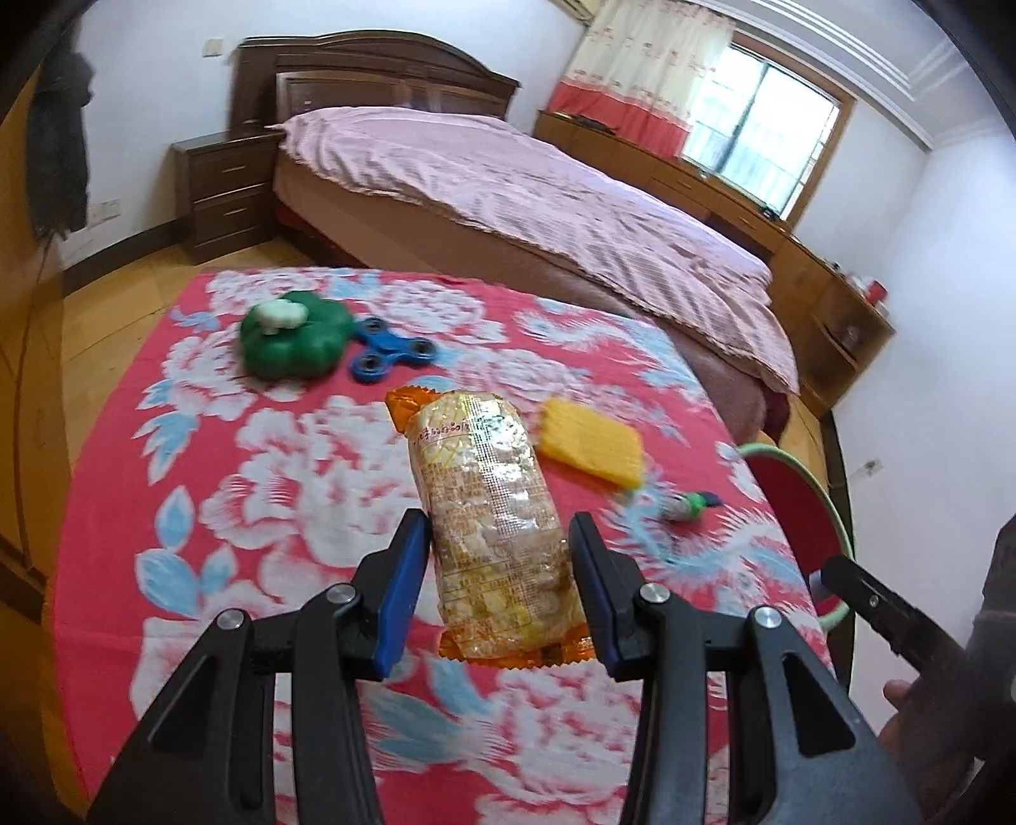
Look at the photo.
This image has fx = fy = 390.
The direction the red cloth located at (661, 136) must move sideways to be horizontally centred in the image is left.
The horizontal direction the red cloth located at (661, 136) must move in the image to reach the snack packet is left.
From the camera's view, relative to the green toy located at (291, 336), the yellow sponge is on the right.
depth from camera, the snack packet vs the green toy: closer
